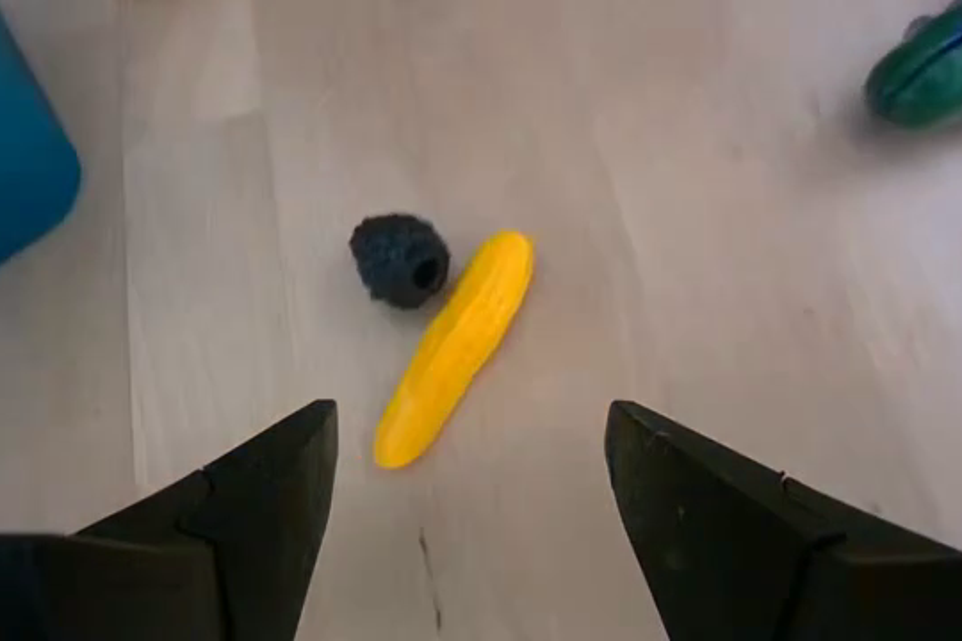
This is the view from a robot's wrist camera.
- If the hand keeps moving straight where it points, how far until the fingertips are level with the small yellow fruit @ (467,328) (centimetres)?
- 3.0 centimetres
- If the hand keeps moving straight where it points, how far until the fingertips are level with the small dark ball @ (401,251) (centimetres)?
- 3.7 centimetres
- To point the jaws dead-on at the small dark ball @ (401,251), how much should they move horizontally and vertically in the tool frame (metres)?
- 0.015 metres to the left, then 0.025 metres up
